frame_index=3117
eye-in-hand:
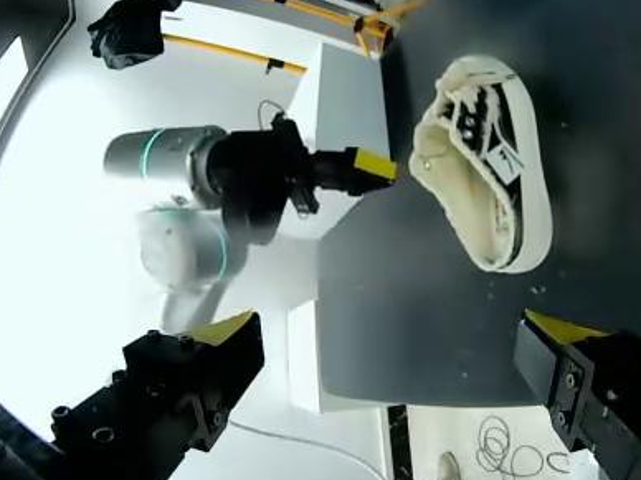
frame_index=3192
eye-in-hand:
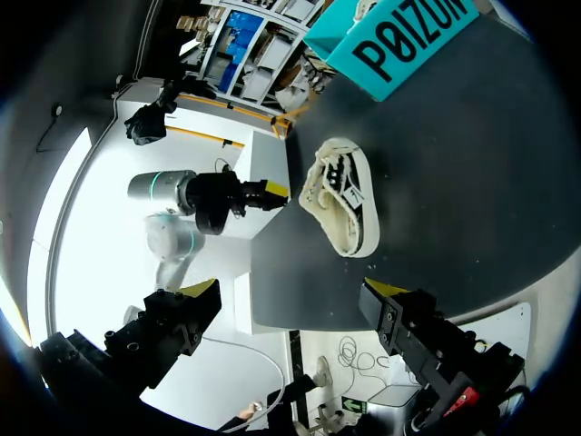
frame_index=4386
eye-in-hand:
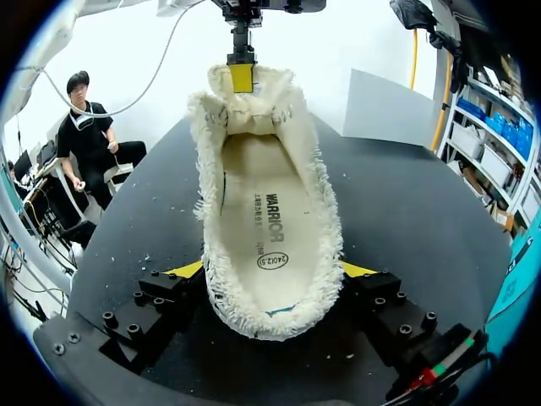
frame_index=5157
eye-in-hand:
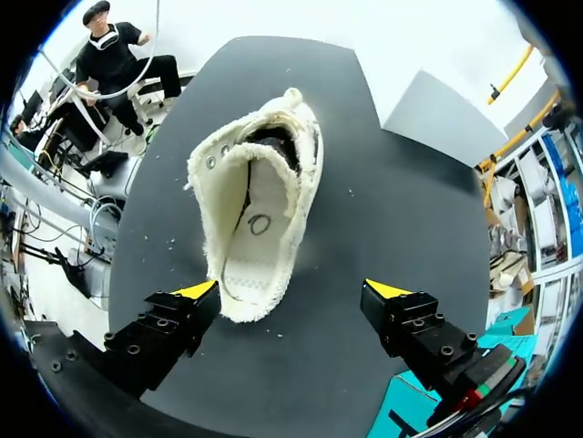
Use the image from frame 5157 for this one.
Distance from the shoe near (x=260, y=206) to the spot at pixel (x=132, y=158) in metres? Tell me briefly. Looks like 0.95 metres.
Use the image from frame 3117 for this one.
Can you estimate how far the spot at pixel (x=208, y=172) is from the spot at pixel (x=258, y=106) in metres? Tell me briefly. Approximately 1.72 metres.
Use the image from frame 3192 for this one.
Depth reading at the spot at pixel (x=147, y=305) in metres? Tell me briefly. The depth is 0.06 metres.
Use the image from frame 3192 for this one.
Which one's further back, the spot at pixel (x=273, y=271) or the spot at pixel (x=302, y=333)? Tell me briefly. The spot at pixel (x=302, y=333) is more distant.
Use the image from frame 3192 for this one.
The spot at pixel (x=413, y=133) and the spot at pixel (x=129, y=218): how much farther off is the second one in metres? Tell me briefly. The spot at pixel (x=129, y=218) sits 1.00 metres further back.
